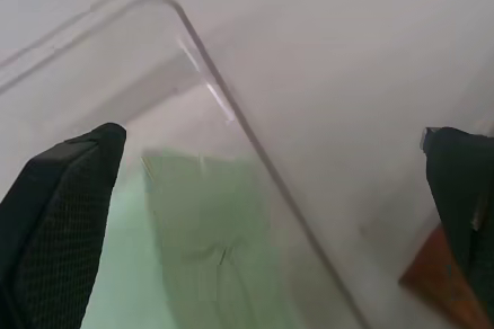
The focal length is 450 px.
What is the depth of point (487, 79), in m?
0.162
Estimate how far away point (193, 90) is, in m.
0.204
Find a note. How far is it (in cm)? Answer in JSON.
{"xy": [213, 273], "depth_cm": 16.3}
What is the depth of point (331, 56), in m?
0.189
